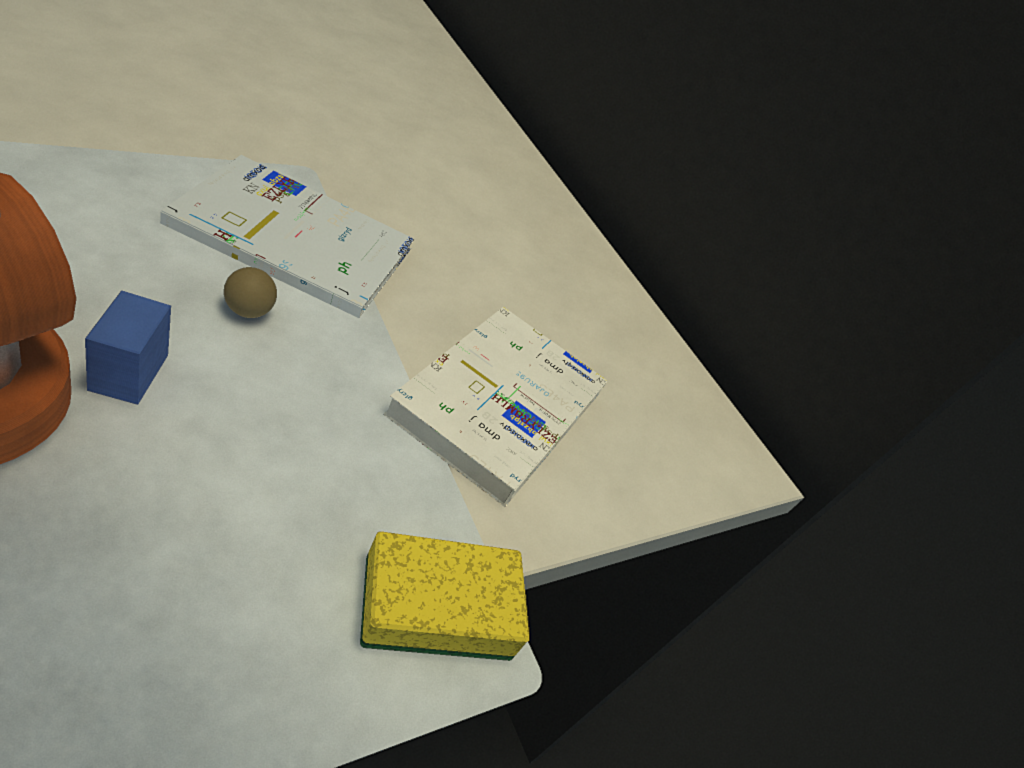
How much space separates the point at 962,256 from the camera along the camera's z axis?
1.904ft

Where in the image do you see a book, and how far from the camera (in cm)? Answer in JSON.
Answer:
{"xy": [290, 233], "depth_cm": 65.0}

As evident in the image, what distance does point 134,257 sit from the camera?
1.903 ft

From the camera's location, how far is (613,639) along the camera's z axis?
0.99 m

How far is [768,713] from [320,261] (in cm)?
130.3

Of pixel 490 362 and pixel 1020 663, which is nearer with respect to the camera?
pixel 490 362

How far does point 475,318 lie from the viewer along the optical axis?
2.250 feet

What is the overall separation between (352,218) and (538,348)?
0.22 meters

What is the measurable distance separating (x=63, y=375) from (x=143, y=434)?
0.06 metres

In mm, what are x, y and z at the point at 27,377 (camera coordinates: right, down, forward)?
(-290, -4, 434)

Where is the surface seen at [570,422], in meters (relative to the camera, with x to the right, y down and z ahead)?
(0.048, 0.032, 0.600)

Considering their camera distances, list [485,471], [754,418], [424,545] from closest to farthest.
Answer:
[424,545] < [485,471] < [754,418]

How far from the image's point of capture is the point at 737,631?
1.56 m

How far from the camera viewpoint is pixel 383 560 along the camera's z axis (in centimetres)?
44.2

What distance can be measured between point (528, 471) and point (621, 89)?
1.834 feet

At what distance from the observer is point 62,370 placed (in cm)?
44.7

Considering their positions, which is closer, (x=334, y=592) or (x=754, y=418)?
(x=334, y=592)

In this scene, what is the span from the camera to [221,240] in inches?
24.12
